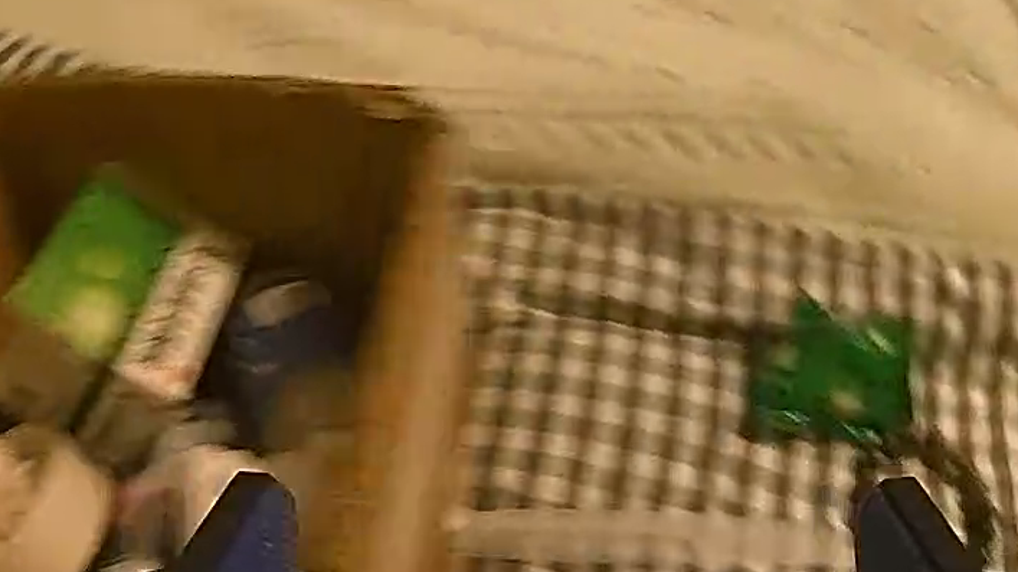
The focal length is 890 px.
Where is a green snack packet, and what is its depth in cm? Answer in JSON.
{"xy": [835, 375], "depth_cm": 38.4}
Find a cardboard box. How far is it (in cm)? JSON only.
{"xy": [331, 180], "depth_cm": 33.1}
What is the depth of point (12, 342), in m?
0.286
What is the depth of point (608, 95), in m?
0.465
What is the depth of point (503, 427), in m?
0.376
